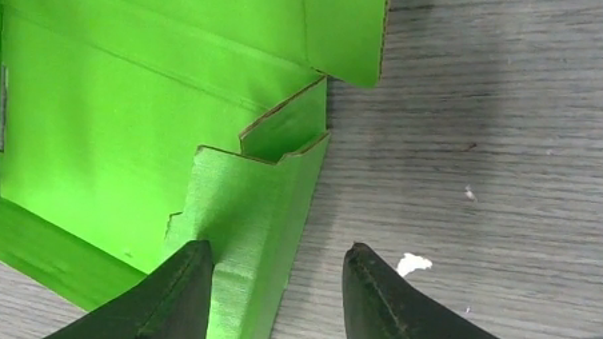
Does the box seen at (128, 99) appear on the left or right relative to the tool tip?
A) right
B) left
B
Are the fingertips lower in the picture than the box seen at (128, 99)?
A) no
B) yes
B
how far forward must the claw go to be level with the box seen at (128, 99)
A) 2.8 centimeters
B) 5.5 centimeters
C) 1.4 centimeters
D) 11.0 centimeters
B
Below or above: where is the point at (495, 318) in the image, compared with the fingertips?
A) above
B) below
B
